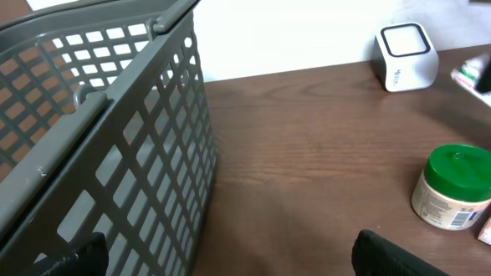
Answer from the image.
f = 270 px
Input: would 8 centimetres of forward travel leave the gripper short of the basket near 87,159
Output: No.
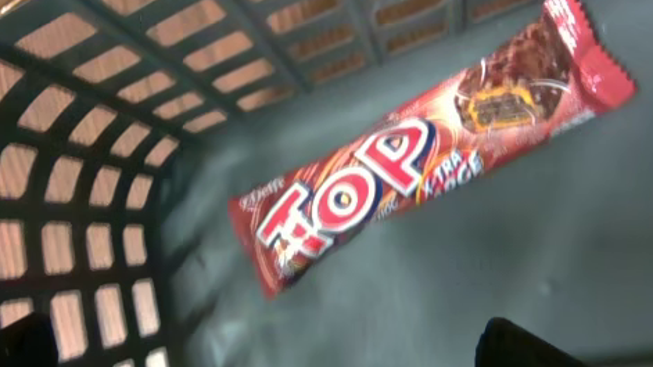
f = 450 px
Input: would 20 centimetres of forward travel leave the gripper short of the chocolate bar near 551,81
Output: No.
